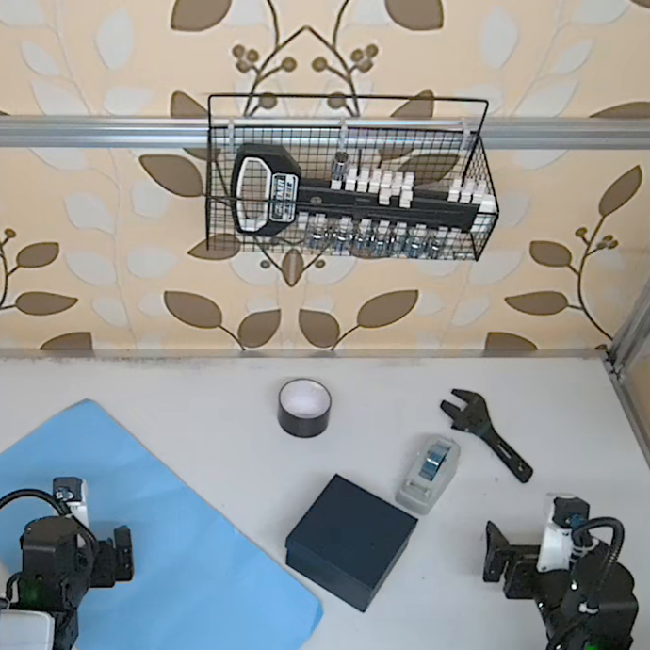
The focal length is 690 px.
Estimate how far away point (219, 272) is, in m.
1.129
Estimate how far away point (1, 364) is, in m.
1.228
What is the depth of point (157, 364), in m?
1.220
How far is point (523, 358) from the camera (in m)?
1.236
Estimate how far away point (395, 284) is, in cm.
114.8
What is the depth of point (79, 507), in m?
0.863
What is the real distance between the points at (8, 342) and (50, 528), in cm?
60.0
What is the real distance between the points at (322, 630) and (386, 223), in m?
0.532
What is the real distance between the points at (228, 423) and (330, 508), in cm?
26.1
